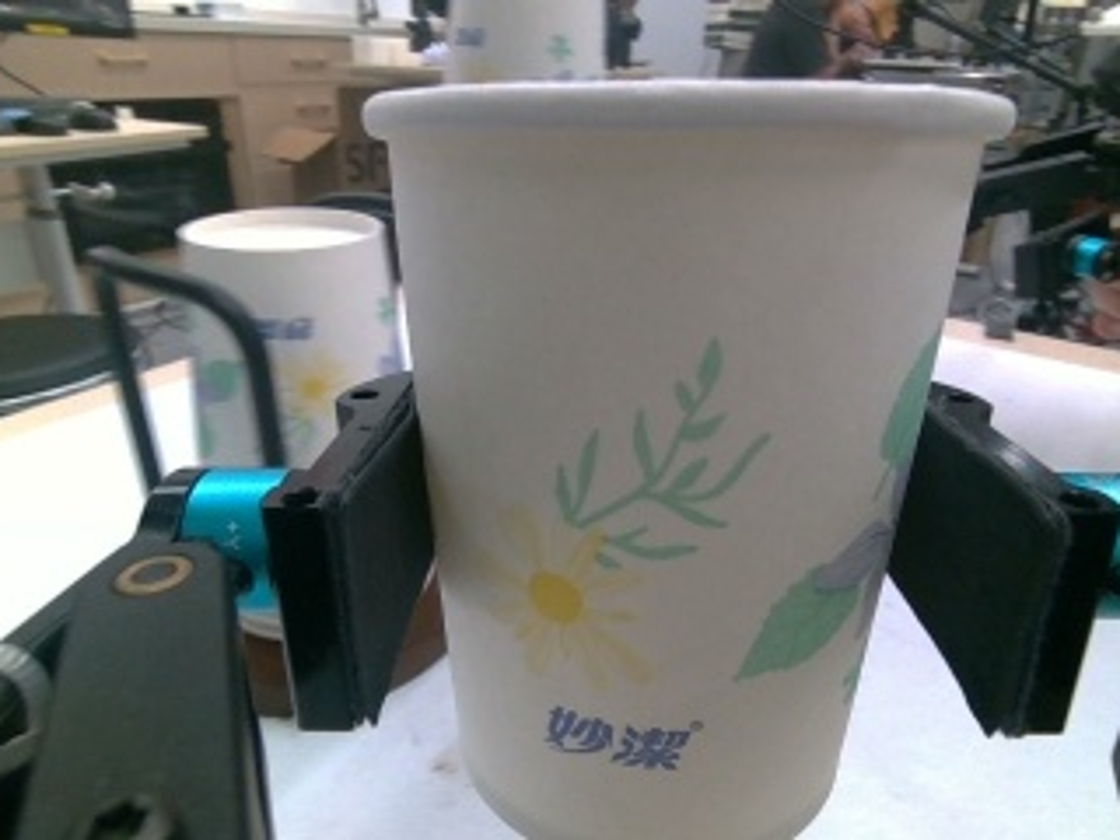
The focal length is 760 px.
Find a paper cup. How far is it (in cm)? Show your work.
Pixel: (516, 40)
Opposite edges: (449, 42), (603, 42)
Span in the image = 603 − 449 = 154 px
True span ≈ 5.3 cm
Depth = focal length × true span ÷ span in the image = 760 × 5.3 ÷ 154 = 26.2 cm
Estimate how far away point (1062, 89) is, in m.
1.494
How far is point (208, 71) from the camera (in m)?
2.382
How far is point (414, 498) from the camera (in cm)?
8.6
